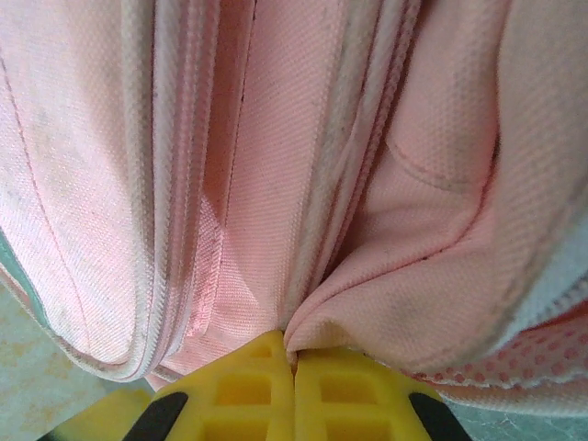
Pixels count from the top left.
i need the depth for pixel (287, 89)
a: 7.0 cm b: 3.7 cm
a: 7.0 cm
Find the depth of pixel (528, 354).
a: 1.4 cm b: 6.7 cm c: 3.1 cm
b: 6.7 cm
From where this photo was taken, how far away is pixel (299, 163)?
a: 11.2 cm b: 4.9 cm c: 7.4 cm
c: 7.4 cm
Of the two, pixel (292, 295) and pixel (343, 106), which is closest to the camera?
a: pixel (292, 295) b: pixel (343, 106)
b: pixel (343, 106)
